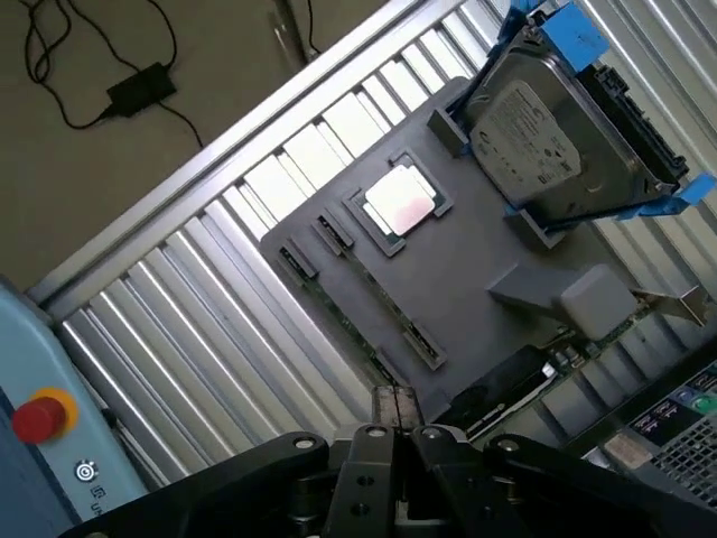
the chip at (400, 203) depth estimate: 32.7 centimeters.
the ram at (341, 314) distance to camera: 34.0 centimeters.
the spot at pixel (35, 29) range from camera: 122.9 centimeters.
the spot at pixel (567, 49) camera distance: 18.4 centimeters.
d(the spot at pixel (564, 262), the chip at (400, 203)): 13.7 centimeters.
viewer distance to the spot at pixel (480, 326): 34.3 centimeters.
